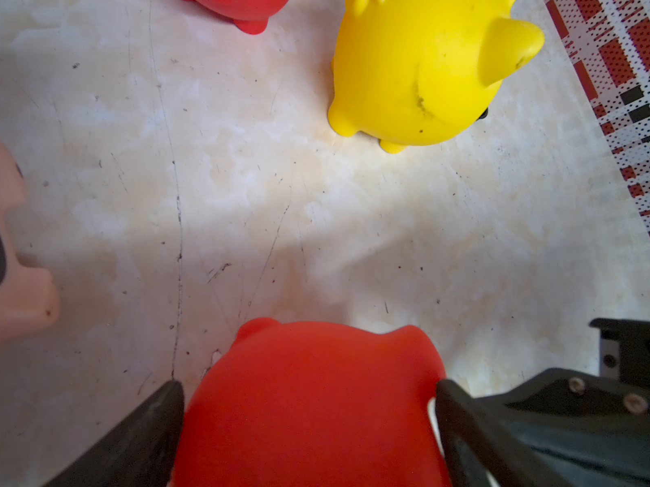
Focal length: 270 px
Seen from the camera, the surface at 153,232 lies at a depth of one hundred forty-six millimetres.
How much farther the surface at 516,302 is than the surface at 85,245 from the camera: one hundred forty-one millimetres.
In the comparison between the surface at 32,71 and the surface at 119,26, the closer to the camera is the surface at 32,71.
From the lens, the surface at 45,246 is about one hundred twenty-four millimetres away.
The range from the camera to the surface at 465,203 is two hundred sixty-eight millimetres.
